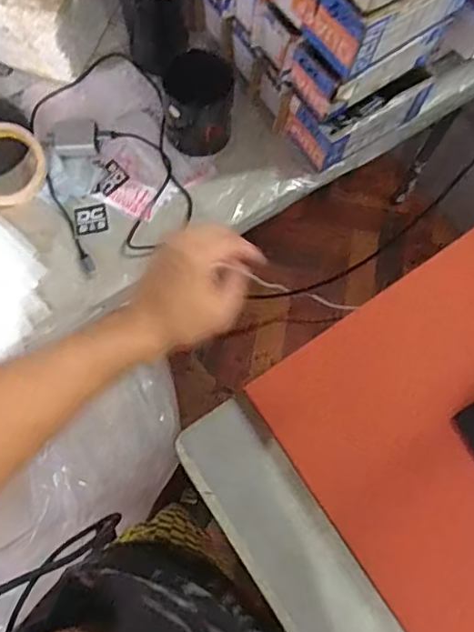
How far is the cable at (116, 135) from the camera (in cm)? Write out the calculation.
Edge pixels: (90, 63), (147, 255)
Actual span ~ 24.5 cm
Apparent span = sqrt((147 - 90)**2 + (255 - 63)**2) = 200 px
Focal length ~ 550 px
Distance = focal length * actual span / apparent span = 550 * 24.5 / 200 = 67.4 cm
